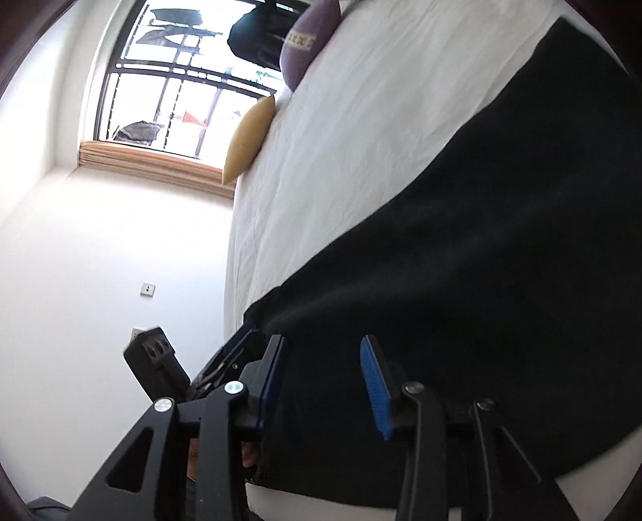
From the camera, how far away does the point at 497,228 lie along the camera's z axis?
0.265 ft

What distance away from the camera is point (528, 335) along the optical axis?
6.7 cm

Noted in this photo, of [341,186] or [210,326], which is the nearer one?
[341,186]

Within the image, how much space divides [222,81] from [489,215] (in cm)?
264.7

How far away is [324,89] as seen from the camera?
1.270ft

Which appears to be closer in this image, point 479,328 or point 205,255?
point 479,328

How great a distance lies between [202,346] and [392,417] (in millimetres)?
1460

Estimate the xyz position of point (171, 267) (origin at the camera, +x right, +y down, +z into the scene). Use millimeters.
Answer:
(-1039, -79, 1496)

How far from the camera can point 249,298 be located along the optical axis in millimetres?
457

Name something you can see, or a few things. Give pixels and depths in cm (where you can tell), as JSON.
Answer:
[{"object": "black pants", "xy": [482, 261], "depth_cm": 8.4}, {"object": "window", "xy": [173, 80]}, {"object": "bed", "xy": [341, 140], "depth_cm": 27.0}, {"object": "purple pillow", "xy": [307, 40]}, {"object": "yellow pillow", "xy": [249, 140], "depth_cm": 84.7}]

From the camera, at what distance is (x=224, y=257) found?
1.817 m

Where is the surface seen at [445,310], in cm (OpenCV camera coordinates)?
(5.4, 1.4, 9.7)

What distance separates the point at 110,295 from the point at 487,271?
1705mm

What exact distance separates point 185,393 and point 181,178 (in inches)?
96.75

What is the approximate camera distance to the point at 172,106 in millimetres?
2526

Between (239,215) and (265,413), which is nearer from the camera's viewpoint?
(265,413)

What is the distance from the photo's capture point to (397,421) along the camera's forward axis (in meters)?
0.059

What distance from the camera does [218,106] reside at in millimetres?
2812
